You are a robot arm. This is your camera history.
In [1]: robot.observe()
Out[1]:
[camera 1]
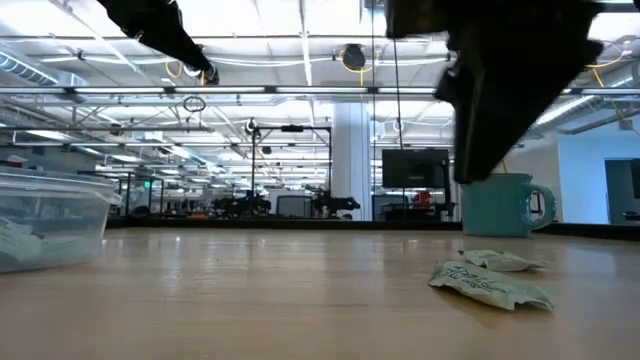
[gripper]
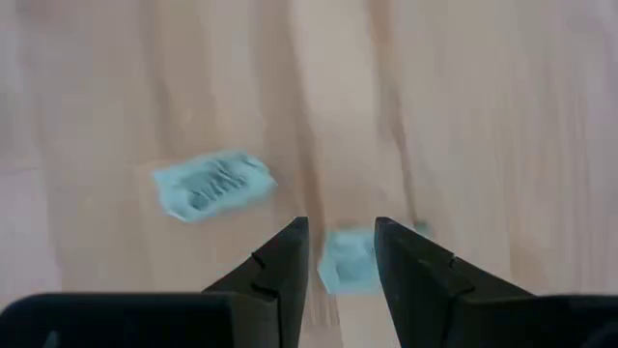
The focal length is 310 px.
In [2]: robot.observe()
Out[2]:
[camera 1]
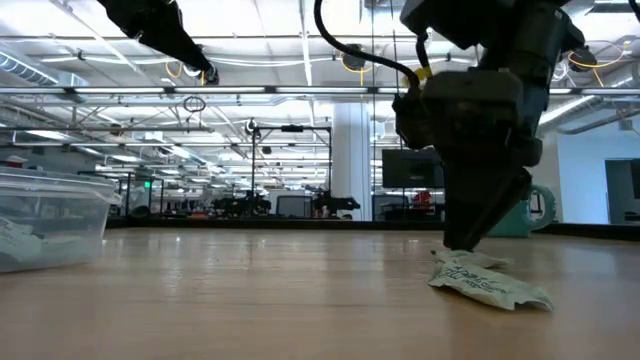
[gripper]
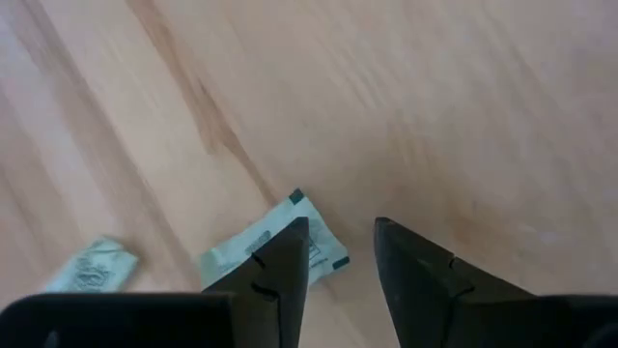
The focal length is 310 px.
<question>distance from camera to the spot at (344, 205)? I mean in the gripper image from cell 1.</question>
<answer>About 6.3 inches.</answer>
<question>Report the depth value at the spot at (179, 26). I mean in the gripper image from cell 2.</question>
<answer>4.9 inches.</answer>
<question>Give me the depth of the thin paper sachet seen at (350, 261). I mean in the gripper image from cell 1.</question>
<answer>The depth is 6.2 inches.</answer>
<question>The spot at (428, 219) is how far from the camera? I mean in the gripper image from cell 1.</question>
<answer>I'd say 6.4 inches.</answer>
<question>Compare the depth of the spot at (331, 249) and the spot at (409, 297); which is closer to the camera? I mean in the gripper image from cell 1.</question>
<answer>The spot at (409, 297) is closer.</answer>
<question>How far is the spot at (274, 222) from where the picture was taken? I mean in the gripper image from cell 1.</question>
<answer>About 6.4 inches from the camera.</answer>
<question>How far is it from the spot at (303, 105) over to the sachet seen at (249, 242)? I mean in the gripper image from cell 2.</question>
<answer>I get 2.2 inches.</answer>
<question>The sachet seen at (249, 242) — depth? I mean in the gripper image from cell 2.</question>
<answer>Roughly 4.8 inches from the viewpoint.</answer>
